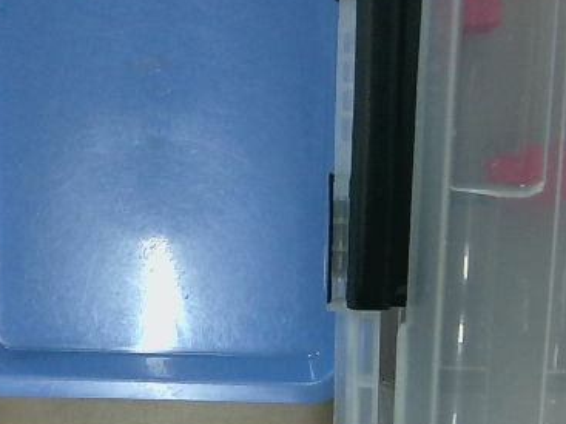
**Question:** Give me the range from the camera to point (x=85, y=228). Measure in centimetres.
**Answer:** around 45.7 centimetres

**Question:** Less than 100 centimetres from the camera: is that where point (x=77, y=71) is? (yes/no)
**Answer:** yes

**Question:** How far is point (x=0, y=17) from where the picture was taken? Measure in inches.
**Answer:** around 17.8 inches

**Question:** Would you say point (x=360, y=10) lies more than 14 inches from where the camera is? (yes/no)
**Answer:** no

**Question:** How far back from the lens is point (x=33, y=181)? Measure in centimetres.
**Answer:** around 45.7 centimetres

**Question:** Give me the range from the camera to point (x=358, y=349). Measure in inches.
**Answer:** around 11.4 inches

